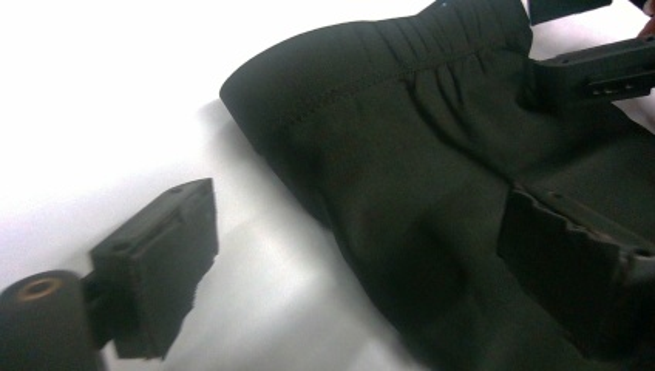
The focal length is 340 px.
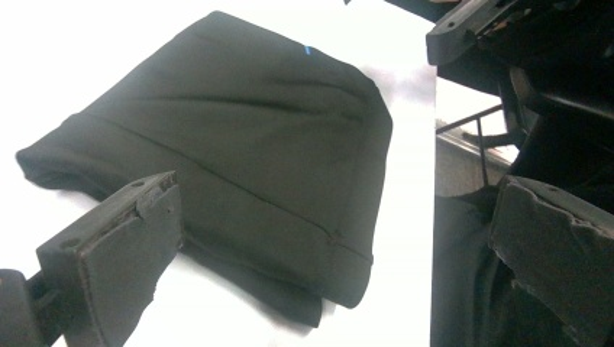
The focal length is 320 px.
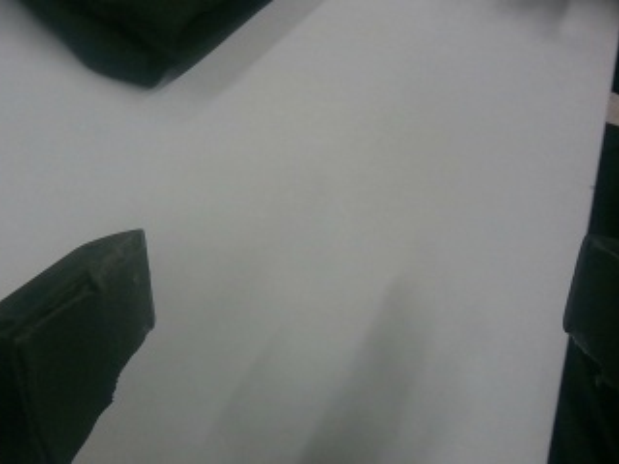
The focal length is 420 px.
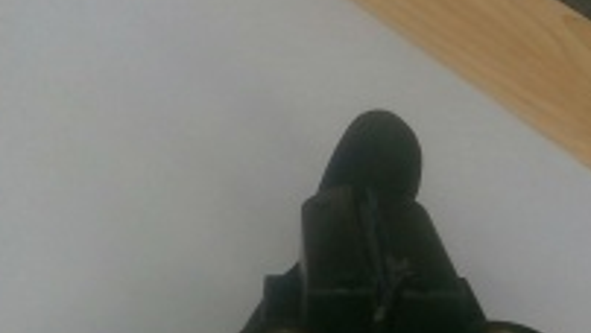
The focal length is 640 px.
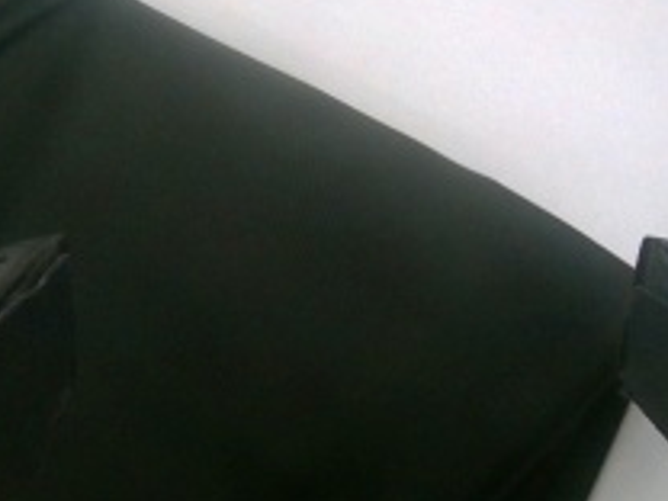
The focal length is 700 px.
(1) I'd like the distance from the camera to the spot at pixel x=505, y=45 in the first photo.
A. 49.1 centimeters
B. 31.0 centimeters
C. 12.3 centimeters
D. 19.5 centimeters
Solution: D
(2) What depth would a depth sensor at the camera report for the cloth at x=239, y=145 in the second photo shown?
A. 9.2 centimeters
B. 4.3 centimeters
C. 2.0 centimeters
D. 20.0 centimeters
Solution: D
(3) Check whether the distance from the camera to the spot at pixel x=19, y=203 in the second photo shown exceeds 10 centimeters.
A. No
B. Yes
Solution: B
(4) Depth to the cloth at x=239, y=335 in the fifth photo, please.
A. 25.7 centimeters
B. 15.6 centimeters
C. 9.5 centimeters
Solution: B
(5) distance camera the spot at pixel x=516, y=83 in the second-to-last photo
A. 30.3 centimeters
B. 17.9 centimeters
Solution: A
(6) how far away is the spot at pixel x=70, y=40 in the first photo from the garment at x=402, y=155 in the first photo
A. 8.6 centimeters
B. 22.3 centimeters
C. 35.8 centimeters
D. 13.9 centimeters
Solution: D
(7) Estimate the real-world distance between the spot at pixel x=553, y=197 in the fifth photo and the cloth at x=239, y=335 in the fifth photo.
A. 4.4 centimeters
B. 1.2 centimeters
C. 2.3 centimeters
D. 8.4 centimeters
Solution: D
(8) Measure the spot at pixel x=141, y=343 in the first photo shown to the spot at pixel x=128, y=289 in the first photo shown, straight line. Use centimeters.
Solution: 1.1 centimeters
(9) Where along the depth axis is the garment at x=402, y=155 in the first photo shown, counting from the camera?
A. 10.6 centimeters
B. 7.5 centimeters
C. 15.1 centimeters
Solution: C
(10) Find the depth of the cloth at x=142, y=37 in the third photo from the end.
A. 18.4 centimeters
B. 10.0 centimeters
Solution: A
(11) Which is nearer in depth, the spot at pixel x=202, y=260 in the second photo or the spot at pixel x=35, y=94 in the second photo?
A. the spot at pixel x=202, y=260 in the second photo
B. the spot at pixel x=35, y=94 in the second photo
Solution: A
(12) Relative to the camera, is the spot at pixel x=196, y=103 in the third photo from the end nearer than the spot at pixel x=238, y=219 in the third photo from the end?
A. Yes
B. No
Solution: B
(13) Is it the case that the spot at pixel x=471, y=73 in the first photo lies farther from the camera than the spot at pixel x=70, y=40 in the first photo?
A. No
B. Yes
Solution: B
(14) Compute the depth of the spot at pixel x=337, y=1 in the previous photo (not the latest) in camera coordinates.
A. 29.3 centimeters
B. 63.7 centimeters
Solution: A
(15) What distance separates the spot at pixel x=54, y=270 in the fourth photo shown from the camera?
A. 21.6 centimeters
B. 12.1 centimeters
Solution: A
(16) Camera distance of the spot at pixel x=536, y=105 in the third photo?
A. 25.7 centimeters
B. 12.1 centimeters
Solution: A
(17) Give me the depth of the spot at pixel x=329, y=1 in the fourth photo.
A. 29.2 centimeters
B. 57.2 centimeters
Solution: A
